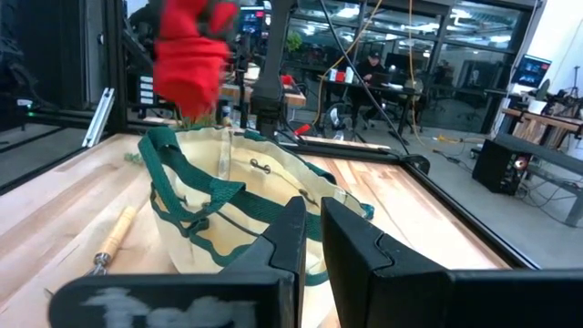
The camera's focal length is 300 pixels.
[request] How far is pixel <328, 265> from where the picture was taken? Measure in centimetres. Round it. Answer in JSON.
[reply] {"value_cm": 9}
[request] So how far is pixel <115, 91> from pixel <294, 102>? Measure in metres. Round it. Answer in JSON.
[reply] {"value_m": 1.13}
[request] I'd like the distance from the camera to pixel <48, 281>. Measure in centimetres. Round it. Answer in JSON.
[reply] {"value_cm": 29}
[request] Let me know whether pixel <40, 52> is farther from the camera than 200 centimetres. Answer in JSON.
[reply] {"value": true}
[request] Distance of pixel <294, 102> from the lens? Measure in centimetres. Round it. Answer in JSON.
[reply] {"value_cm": 172}
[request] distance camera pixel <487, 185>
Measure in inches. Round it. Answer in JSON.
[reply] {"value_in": 124}
